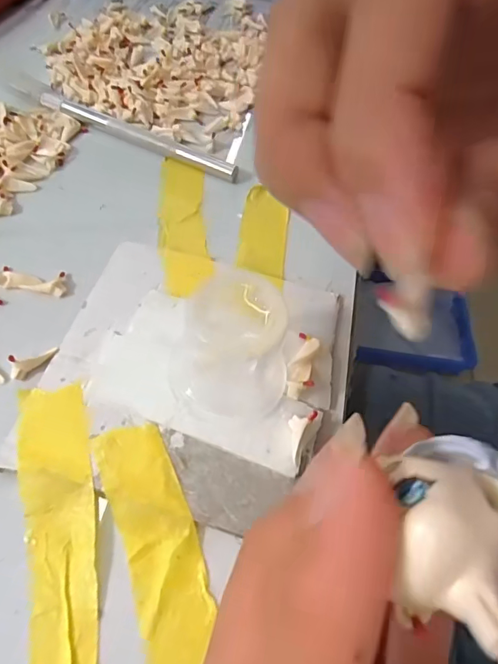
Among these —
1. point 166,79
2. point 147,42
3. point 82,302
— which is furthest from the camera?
point 147,42

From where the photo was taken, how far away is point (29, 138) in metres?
0.21

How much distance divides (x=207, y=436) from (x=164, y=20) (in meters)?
0.28

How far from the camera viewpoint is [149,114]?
0.23 meters

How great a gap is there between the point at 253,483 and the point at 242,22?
290 millimetres

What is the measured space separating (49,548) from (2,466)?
2.7 cm

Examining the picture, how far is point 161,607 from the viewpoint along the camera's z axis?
0.12m

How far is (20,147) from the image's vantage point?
8.07 inches

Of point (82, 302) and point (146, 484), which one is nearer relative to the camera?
point (146, 484)

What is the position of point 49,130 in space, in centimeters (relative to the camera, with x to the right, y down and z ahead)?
(-9.7, -9.7, 21.2)

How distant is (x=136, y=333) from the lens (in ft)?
0.52

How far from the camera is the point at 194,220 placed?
0.642ft

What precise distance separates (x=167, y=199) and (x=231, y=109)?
3.04 inches

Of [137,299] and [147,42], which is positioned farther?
[147,42]

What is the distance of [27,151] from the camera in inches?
8.06

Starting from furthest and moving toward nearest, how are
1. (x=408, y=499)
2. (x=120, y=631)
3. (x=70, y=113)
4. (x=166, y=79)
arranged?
(x=166, y=79) > (x=70, y=113) > (x=120, y=631) > (x=408, y=499)

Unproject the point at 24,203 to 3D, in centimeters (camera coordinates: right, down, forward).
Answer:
(-9.8, -5.6, 19.3)

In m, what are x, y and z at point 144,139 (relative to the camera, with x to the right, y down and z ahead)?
(-0.051, -0.092, 0.215)

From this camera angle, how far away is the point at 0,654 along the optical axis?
115mm

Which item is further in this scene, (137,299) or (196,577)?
(137,299)

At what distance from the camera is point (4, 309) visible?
0.537ft

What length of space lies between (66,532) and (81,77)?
22.4cm

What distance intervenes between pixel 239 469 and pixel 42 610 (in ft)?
0.20
